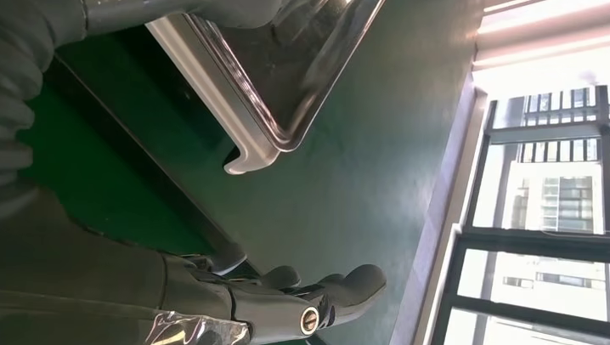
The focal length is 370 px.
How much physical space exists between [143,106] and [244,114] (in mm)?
73

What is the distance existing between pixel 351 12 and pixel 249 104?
154mm

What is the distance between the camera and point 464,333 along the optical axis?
2.15m

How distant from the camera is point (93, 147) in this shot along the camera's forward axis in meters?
0.23

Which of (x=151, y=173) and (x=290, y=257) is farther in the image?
(x=290, y=257)

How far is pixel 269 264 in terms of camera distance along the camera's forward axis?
0.34m

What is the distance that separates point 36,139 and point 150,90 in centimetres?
7.5

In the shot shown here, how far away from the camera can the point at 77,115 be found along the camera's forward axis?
0.723ft

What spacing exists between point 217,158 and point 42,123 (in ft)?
0.40

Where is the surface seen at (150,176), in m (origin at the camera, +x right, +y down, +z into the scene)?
(-0.110, 0.003, 0.253)

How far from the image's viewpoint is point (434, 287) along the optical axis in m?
2.17

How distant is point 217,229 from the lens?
289mm

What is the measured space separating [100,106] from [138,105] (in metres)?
0.02

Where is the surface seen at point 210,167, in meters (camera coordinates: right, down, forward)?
(-0.075, -0.004, 0.284)

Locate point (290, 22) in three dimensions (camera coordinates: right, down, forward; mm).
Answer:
(-10, -105, 259)

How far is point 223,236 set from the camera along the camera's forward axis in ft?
0.97

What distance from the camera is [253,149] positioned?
24.0cm

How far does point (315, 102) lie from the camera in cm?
26.4

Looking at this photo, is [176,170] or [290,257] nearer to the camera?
[176,170]

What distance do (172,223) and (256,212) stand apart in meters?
0.08
